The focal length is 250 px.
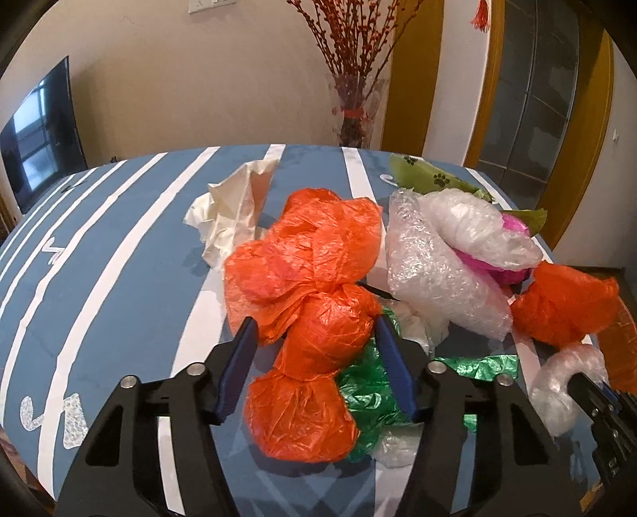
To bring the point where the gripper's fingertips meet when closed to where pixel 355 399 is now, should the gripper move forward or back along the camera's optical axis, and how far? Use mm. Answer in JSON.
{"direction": "back", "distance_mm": 24}

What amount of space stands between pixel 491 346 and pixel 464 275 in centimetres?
8.3

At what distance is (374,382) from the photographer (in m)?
0.114

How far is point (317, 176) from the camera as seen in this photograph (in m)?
0.325

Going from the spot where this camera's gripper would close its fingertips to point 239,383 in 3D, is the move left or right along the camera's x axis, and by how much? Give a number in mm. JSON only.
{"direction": "left", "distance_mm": 30}

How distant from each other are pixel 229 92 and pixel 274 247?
819 mm

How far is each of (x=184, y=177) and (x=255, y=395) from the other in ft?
1.115

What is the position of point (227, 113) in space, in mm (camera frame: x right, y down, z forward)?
(-320, -513, 715)

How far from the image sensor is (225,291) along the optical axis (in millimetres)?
142

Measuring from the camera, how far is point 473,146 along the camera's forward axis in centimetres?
73.4

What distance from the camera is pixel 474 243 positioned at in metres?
0.127

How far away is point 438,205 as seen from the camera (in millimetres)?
150

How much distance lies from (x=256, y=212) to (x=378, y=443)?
16.9 cm

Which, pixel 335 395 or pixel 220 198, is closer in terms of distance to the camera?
pixel 335 395

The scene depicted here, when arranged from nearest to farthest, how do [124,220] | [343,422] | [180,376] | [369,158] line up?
[180,376] → [343,422] → [124,220] → [369,158]

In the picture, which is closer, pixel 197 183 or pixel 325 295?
pixel 325 295

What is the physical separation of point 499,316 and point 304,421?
0.139 meters

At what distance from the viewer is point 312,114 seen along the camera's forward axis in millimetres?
730

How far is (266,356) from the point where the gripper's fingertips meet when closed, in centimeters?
4.6

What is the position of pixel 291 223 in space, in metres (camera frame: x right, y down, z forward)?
(-0.016, -0.021, 0.148)

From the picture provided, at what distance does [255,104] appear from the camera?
0.700 metres

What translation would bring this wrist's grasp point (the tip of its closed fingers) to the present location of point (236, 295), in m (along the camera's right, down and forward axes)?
(-0.048, -0.013, 0.007)

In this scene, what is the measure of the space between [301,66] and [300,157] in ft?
1.663

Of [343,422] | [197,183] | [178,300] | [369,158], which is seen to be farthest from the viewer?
[369,158]

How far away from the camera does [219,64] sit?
1.902 ft

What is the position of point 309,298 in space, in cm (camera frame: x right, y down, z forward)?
(-0.4, 1.9, 11.7)

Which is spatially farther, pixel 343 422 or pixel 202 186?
pixel 202 186
